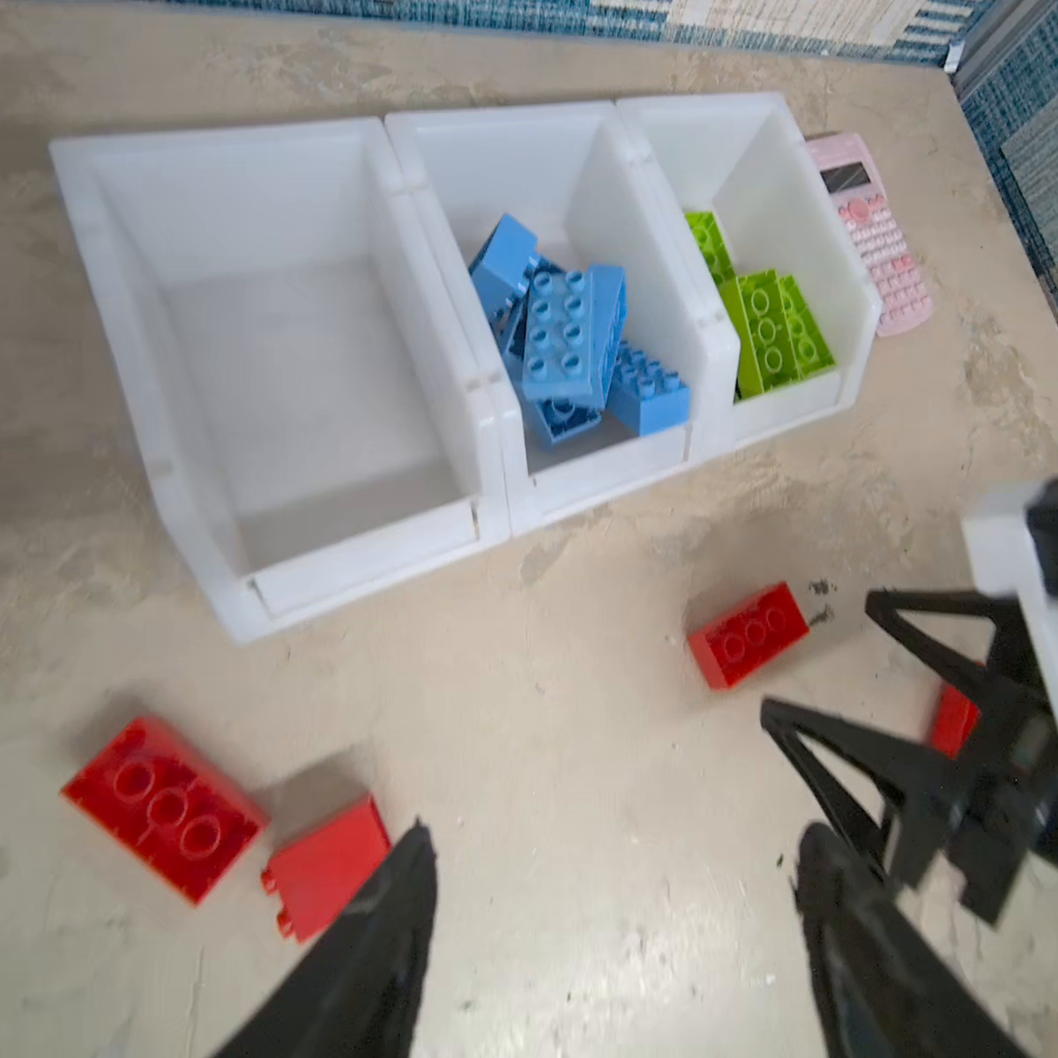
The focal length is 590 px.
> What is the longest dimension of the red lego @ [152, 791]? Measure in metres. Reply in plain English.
Around 0.063 meters, longest side.
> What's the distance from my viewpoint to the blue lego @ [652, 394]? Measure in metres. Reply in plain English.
Looks like 0.303 meters.
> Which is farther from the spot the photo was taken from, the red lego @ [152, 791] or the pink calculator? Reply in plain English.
It's the pink calculator.
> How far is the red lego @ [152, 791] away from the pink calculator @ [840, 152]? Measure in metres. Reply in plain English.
I'd say 0.563 meters.
